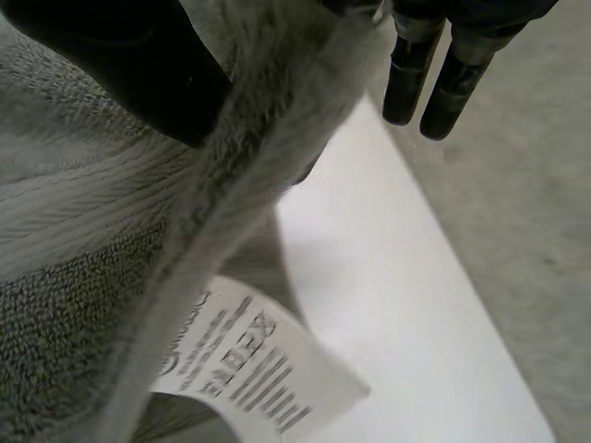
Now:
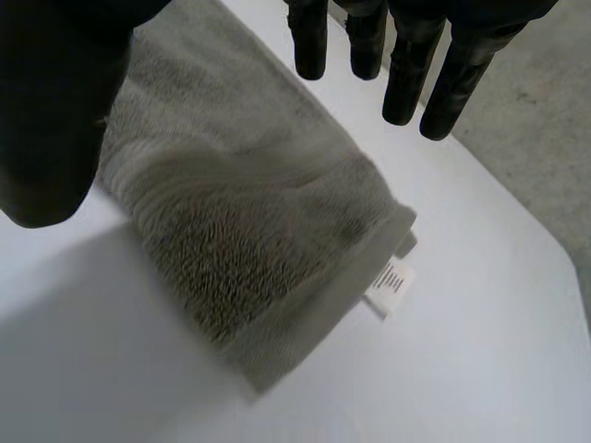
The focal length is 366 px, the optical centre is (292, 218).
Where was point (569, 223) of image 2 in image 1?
[571, 421]
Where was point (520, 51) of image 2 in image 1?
[556, 216]
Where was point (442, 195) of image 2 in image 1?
[420, 341]
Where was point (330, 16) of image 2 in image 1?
[380, 121]
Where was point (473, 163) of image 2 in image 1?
[477, 312]
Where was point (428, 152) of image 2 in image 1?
[425, 287]
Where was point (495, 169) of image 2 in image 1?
[502, 326]
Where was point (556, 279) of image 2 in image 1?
out of view
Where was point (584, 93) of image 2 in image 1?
out of view
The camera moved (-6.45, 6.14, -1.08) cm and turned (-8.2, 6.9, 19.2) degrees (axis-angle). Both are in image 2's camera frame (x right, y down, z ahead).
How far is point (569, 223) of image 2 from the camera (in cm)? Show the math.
In image 1: (571, 421)
Lens distortion: small
Corrected for the turn = (571, 421) rotated by (8.2, -6.9, -19.2) degrees = (532, 264)
Shift in y = 264 - 223 = 41 px
Pixels from centre = 264 - 218 = 46 px
Depth = (focal length * move down - pixels from centre * move ahead) / shift = (366 * 6.14 - 46 * (-1.08)) / 41 = (2247.24 - (-49.68)) / 41 = 2296.92 / 41 = 56.0 cm
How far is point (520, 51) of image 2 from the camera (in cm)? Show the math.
In image 1: (556, 216)
Lens distortion: small
Corrected for the turn = (556, 216) rotated by (8.2, -6.9, -19.2) degrees = (478, 90)
Shift in x = 478 - 520 = -42 px
Pixels from centre = 478 - 292 = 186 px
Depth = (focal length * move right - pixels from centre * move ahead) / shift = (366 * (-6.45) - 186 * (-1.08)) / (-42) = (-2360.7 - (-200.88)) / (-42) = -2159.82 / (-42) = 51.4 cm
